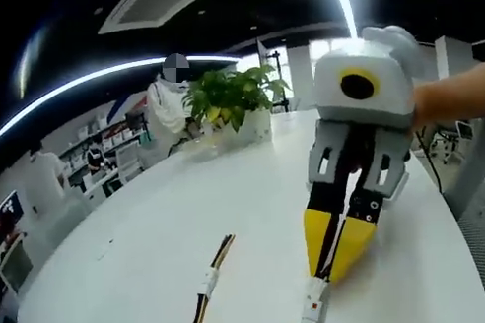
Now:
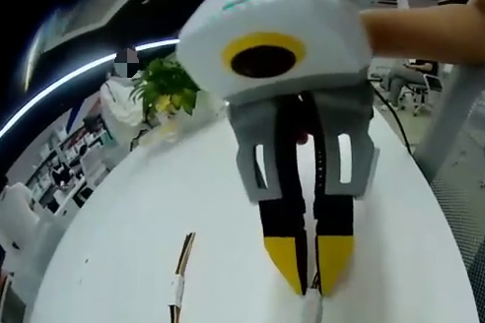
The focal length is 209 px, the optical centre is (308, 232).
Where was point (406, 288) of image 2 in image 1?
[430, 305]
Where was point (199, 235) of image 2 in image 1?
[238, 238]
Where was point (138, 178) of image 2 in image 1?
[177, 180]
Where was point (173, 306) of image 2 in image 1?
[202, 295]
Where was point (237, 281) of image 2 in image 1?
[273, 282]
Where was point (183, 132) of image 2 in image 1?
[227, 146]
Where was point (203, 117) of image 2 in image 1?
[248, 137]
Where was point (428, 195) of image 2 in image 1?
[453, 230]
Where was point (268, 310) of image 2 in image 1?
[301, 311]
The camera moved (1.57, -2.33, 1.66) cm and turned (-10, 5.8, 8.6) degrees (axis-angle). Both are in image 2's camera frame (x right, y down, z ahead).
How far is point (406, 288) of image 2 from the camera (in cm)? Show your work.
Same point in image 1: (430, 305)
Lens distortion: too large to triangulate
Depth ≈ 14.5 cm
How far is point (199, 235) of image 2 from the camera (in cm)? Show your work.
Same point in image 1: (238, 238)
Lens distortion: too large to triangulate
Depth ≈ 21.8 cm
